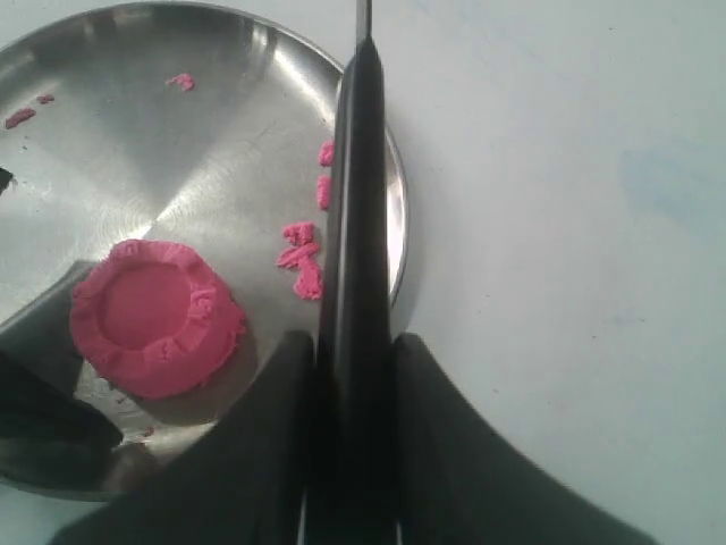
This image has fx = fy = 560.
### What's the grasp width for the pink dough at pixel <154, 317>? Roughly is fine.
7cm

### Depth to the round steel plate at pixel <238, 148>, please. Roughly is fine.
32cm

### If you stretched a string from the black knife at pixel <354, 215> straight to the round steel plate at pixel <238, 148>, how long would it be? Roughly is fine.
21cm

